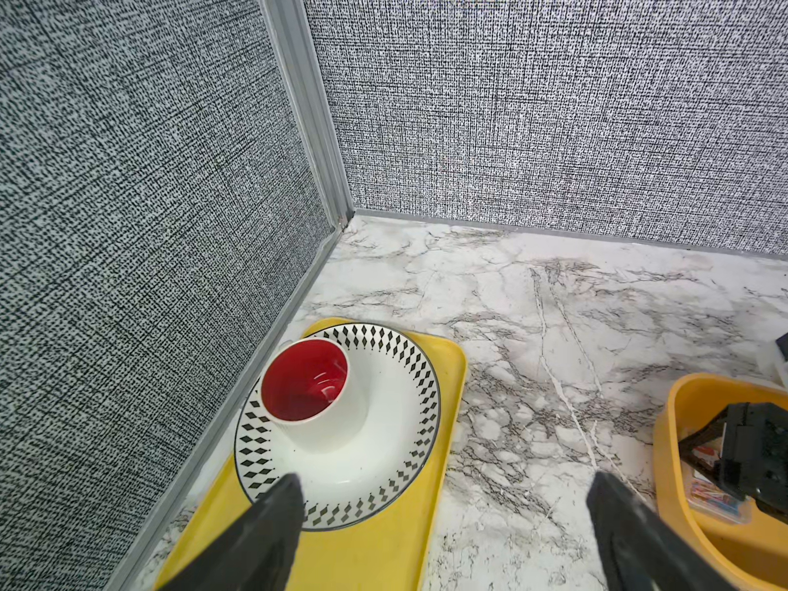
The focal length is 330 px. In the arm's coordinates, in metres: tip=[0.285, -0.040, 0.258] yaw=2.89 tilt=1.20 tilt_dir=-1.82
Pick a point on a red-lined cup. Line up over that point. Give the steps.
Red-lined cup: at (310, 392)
Going straight down, the gripper lands at: (441, 573)
Offset right in the picture ≈ -0.135 m
Offset up in the picture ≈ 0.136 m
Picture right, in the arm's axes = (cos(yaw), sin(yaw)) = (cos(2.89), sin(2.89)) = (-0.969, 0.249)
Picture up, in the arm's axes = (-sin(yaw), cos(yaw)) = (-0.249, -0.969)
Move = offset right × picture right + offset up × picture up = -0.135 × (-0.969, 0.249) + 0.136 × (-0.249, -0.969) = (0.097, -0.165) m
New position = tip + move = (0.285, -0.040) + (0.097, -0.165) = (0.382, -0.205) m
Length of the move = √(0.097² + (-0.165)²) = 0.191 m
Already lined up (within 0.02 m)? 0.191 ≥ 0.02, so no
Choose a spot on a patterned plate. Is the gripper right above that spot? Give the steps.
Patterned plate: at (353, 478)
Going straight down, the gripper lands at: (441, 573)
Offset right in the picture ≈ -0.084 m
Offset up in the picture ≈ 0.066 m
Picture right, in the arm's axes = (cos(yaw), sin(yaw)) = (cos(2.89), sin(2.89)) = (-0.969, 0.249)
Picture up, in the arm's axes = (-sin(yaw), cos(yaw)) = (-0.249, -0.969)
Move = offset right × picture right + offset up × picture up = -0.084 × (-0.969, 0.249) + 0.066 × (-0.249, -0.969) = (0.065, -0.085) m
New position = tip + move = (0.285, -0.040) + (0.065, -0.085) = (0.350, -0.125) m
Length of the move = √(0.065² + (-0.085)²) = 0.107 m
Lined up (within 0.02 m)? 0.107 ≥ 0.02, so no
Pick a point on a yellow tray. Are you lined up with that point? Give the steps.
Yellow tray: at (373, 555)
Going straight down, the gripper lands at: (441, 573)
Offset right in the picture ≈ -0.059 m
Offset up in the picture ≈ 0.011 m
Picture right, in the arm's axes = (cos(yaw), sin(yaw)) = (cos(2.89), sin(2.89)) = (-0.969, 0.249)
Picture up, in the arm's axes = (-sin(yaw), cos(yaw)) = (-0.249, -0.969)
Move = offset right × picture right + offset up × picture up = -0.059 × (-0.969, 0.249) + 0.011 × (-0.249, -0.969) = (0.054, -0.025) m
New position = tip + move = (0.285, -0.040) + (0.054, -0.025) = (0.339, -0.065) m
Length of the move = √(0.054² + (-0.025)²) = 0.060 m
Lined up (within 0.02 m)? 0.060 ≥ 0.02, so no
